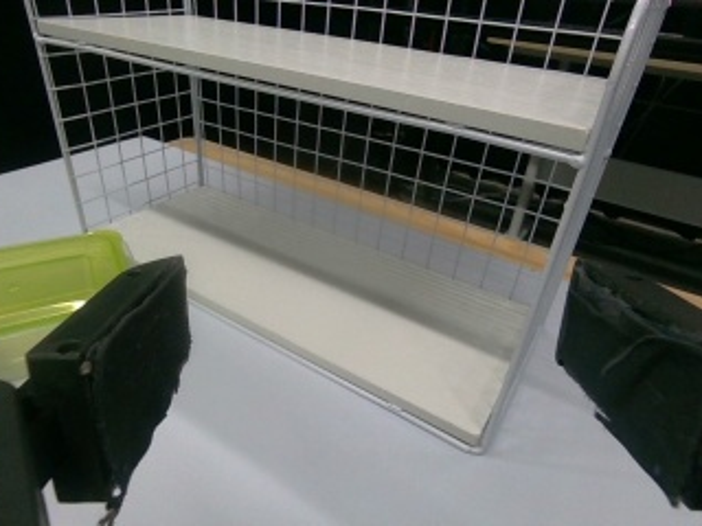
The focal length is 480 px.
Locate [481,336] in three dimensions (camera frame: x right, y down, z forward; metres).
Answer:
(0.099, 0.056, 0.368)

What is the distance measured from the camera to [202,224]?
1.562 ft

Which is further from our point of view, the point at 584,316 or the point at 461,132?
the point at 461,132

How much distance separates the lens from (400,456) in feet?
0.95

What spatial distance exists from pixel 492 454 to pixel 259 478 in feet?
0.47

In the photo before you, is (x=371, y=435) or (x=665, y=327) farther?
(x=371, y=435)

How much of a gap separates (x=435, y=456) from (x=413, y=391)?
43mm

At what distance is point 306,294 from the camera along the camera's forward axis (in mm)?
393

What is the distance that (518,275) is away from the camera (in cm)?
44.4

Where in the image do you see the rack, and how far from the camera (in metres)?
(575, 154), 0.217 metres

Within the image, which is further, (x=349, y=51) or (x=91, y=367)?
(x=349, y=51)

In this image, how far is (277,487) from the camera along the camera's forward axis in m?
0.26

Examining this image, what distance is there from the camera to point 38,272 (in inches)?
13.09

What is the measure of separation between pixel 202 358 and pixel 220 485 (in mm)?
103

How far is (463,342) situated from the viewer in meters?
0.36

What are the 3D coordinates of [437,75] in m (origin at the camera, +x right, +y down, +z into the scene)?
(0.052, -0.113, 0.290)

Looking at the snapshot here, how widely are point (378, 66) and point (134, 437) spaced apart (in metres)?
0.27

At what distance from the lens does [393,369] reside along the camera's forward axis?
331 millimetres
